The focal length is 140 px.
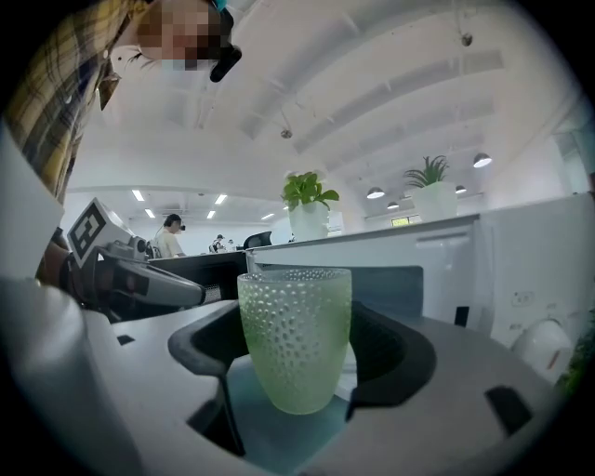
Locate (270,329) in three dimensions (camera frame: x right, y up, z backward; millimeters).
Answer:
(-17, -57, -73)

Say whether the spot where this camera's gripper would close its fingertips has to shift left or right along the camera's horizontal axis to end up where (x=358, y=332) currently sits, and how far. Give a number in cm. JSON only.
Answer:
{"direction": "right", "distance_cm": 5.0}

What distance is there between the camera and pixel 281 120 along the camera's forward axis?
2325mm

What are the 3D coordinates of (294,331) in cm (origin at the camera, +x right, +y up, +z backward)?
(-0.3, -5.8, -7.3)

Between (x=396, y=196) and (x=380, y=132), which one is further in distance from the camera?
(x=396, y=196)

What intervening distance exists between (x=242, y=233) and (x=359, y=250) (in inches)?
223.21

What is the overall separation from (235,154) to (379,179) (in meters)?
4.452

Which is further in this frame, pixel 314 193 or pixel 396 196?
pixel 396 196

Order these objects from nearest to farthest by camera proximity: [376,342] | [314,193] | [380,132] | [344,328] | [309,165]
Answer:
[376,342] → [344,328] → [314,193] → [380,132] → [309,165]

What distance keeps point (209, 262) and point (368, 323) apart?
27.9 centimetres

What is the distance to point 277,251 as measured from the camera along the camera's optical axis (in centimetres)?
22.3

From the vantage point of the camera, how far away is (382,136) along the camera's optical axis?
2.762 m

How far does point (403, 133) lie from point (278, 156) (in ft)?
10.520

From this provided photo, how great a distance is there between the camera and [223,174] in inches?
97.47

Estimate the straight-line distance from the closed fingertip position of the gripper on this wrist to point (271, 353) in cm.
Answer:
4.2

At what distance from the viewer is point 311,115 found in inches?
95.02

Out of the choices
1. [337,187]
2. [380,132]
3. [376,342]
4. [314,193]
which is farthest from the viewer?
[337,187]

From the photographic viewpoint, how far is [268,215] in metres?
5.300

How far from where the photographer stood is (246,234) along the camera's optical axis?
5348 millimetres

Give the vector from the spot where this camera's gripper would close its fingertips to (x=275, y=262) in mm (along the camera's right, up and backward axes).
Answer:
(-32, 4, -125)

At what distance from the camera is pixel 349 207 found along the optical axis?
5.049 metres

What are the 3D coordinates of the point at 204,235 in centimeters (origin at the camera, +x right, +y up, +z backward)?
(-343.7, -7.3, -460.3)

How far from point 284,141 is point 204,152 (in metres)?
1.886

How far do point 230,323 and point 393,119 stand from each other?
13.239ft

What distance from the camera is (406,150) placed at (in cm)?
292.7

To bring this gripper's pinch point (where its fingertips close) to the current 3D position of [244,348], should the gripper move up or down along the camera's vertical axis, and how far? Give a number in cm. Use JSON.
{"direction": "down", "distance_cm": 3.6}

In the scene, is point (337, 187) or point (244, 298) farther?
point (337, 187)
